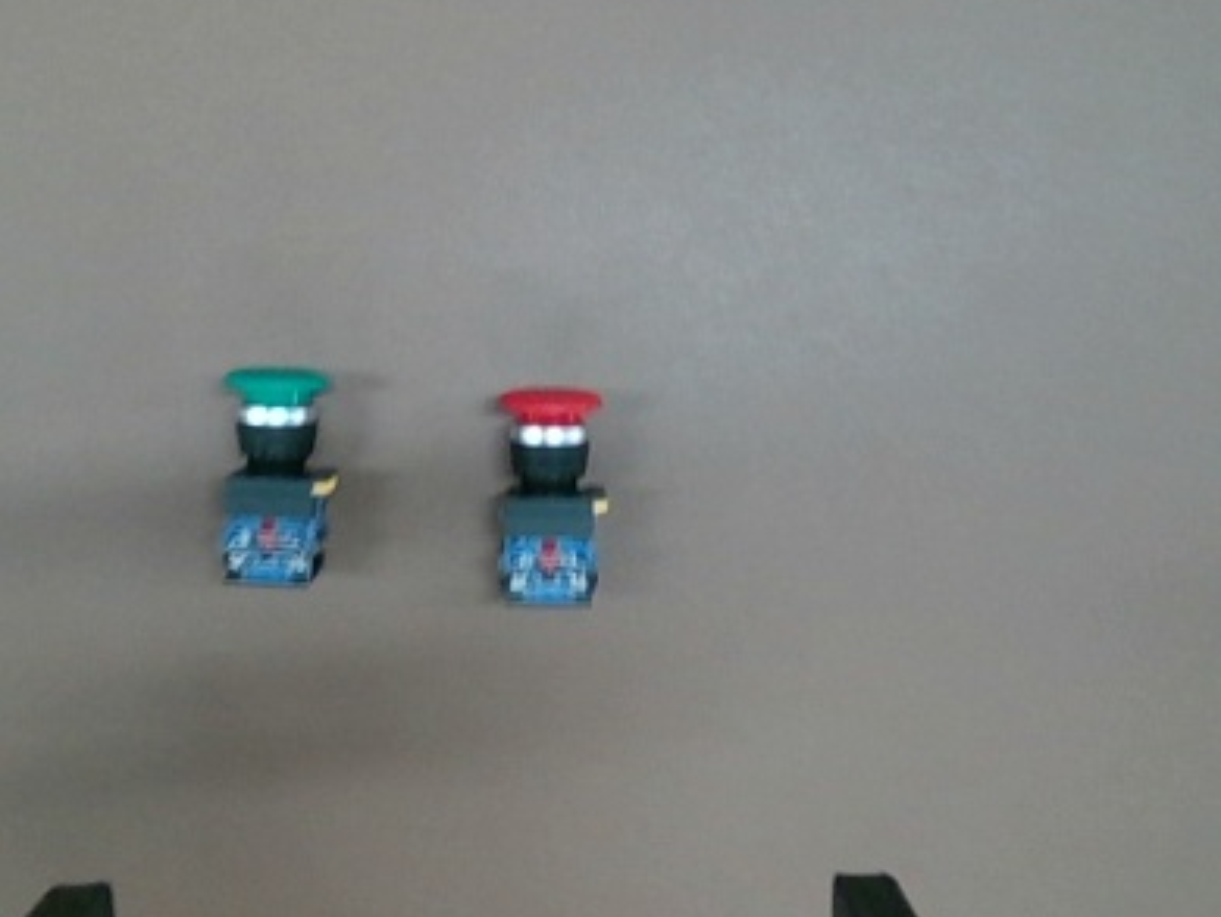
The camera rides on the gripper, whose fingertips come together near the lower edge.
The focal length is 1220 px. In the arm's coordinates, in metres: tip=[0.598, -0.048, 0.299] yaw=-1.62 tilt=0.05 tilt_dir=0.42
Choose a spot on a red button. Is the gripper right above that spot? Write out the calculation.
Red button: pixel (549, 505)
Spot straight below the gripper: (536, 569)
Error right in the picture ≈ 0.005 m
Error up in the picture ≈ 0.023 m
Picture right, in the arm's axes = (cos(yaw), sin(yaw)) = (cos(-1.62), sin(-1.62)) = (-0.049, -0.999)
Picture up, in the arm's axes = (-sin(yaw), cos(yaw)) = (0.999, -0.049)
Move = error right × picture right + error up × picture up = 0.005 × (-0.049, -0.999) + 0.023 × (0.999, -0.049) = (0.023, -0.006) m
Goal = tip + move = (0.598, -0.048) + (0.023, -0.006) = (0.621, -0.054) m
Length of the move = √(0.023² + (-0.006)²) = 0.024 m
Lined up (within 0.02 m)? 0.024 ≥ 0.02, so no
